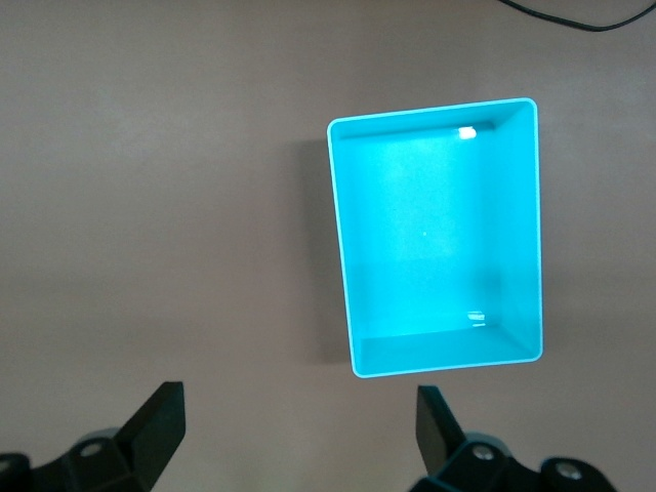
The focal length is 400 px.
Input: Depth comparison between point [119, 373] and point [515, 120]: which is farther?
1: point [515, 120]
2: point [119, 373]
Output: 2
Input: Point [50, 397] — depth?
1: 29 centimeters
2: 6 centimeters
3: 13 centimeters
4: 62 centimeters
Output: 4
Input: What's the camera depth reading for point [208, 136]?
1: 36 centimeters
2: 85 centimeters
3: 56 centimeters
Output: 3
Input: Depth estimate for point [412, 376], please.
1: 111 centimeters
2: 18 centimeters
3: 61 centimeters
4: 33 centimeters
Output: 3
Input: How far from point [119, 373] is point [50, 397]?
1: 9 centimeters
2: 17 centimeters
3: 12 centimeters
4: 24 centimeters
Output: 3
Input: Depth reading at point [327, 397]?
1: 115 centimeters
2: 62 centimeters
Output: 2
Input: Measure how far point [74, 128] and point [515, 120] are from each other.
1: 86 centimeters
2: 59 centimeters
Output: 2
